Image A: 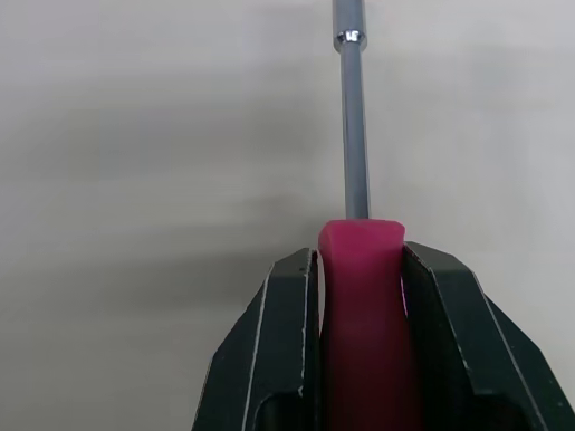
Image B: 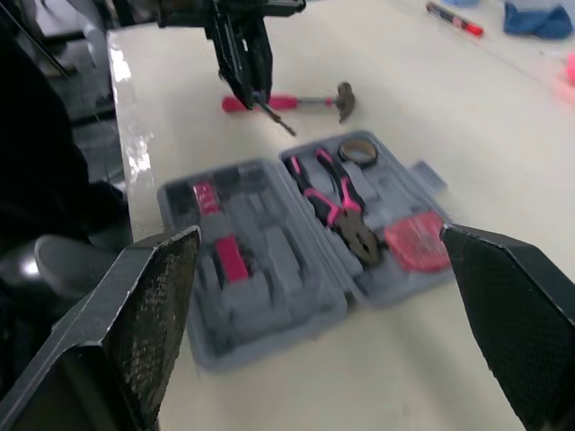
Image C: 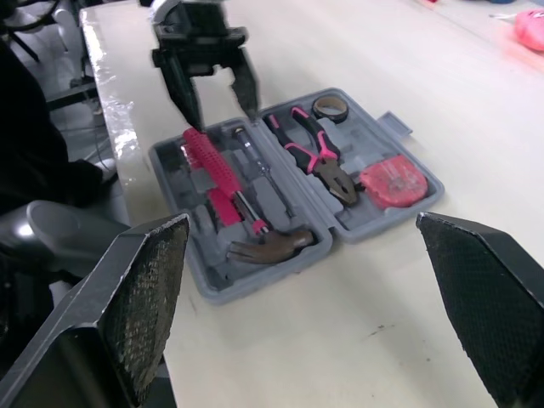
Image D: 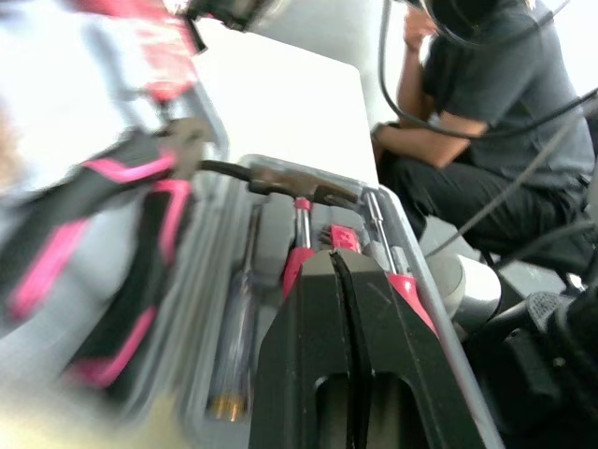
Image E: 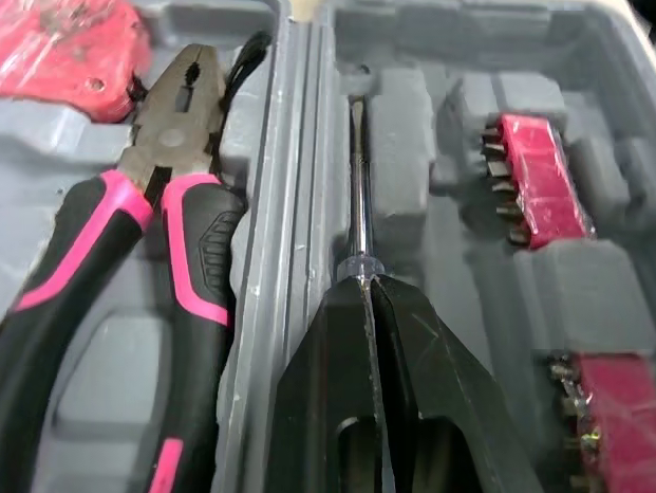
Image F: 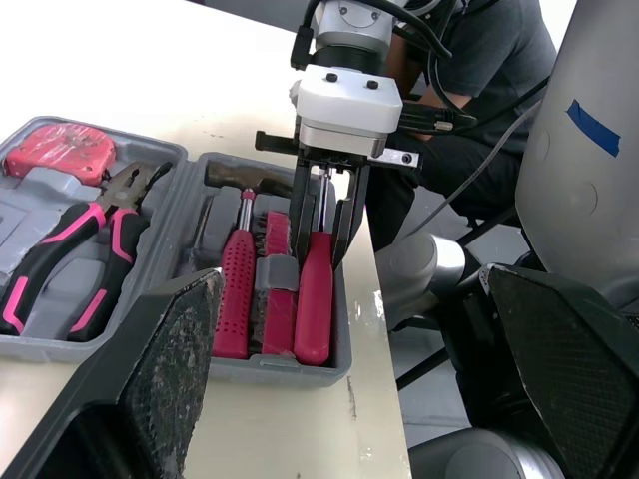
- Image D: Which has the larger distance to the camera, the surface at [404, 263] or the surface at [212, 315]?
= surface at [404, 263]
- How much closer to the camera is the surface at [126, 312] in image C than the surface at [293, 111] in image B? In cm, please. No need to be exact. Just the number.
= 39
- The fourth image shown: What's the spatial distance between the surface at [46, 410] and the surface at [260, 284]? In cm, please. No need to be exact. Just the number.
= 9
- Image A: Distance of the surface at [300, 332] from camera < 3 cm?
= no
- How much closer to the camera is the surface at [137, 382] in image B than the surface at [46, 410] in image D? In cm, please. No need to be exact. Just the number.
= 5
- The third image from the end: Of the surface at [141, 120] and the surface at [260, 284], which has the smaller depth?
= surface at [141, 120]
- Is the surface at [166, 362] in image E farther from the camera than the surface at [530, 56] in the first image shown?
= no
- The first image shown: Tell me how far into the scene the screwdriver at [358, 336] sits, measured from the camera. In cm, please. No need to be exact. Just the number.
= 8
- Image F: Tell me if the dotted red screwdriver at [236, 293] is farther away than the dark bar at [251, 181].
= no
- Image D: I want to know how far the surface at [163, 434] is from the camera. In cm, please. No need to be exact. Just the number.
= 11
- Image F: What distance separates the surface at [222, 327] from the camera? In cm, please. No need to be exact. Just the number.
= 21
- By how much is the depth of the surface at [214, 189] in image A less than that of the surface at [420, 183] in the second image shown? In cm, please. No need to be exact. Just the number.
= 21
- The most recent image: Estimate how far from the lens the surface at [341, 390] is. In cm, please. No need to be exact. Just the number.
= 22
